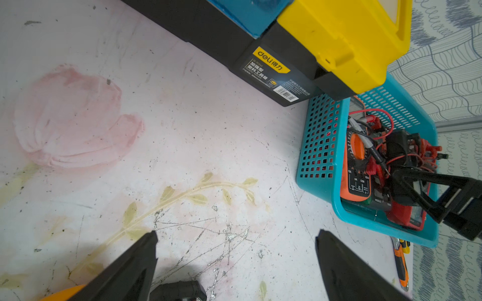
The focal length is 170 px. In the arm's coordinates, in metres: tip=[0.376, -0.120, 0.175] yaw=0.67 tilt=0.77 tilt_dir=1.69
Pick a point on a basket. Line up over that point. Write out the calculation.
Basket: at (318, 176)
Where the gripper would land: (186, 203)
Offset right in the image ~ 0.186 m
Offset up in the image ~ 0.035 m
Image right, in the arm's axes = (cos(yaw), sin(yaw)) = (cos(0.67), sin(0.67)) = (0.784, 0.621)
Image up, in the arm's axes = (-sin(yaw), cos(yaw)) = (-0.621, 0.784)
Move = offset right * image right + offset up * image up = 0.186 * (0.784, 0.621) + 0.035 * (-0.621, 0.784) = (0.124, 0.143) m
Target = tip + move = (0.376, -0.120) + (0.124, 0.143) = (0.500, 0.023) m
Length of the move = sqrt(0.124**2 + 0.143**2) = 0.189 m
Lined up before moving (within 0.02 m)? 0.189 >= 0.02, so no
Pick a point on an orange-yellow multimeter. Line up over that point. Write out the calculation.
Orange-yellow multimeter: at (355, 191)
Where the gripper would land: (186, 203)
Offset right in the image ~ 0.234 m
Offset up in the image ~ 0.012 m
Image right, in the arm's axes = (cos(yaw), sin(yaw)) = (cos(0.67), sin(0.67)) = (0.784, 0.621)
Image up, in the arm's axes = (-sin(yaw), cos(yaw)) = (-0.621, 0.784)
Move = offset right * image right + offset up * image up = 0.234 * (0.784, 0.621) + 0.012 * (-0.621, 0.784) = (0.176, 0.155) m
Target = tip + move = (0.376, -0.120) + (0.176, 0.155) = (0.552, 0.035) m
Length of the move = sqrt(0.176**2 + 0.155**2) = 0.235 m
Lined up before moving (within 0.02 m)? 0.235 >= 0.02, so no
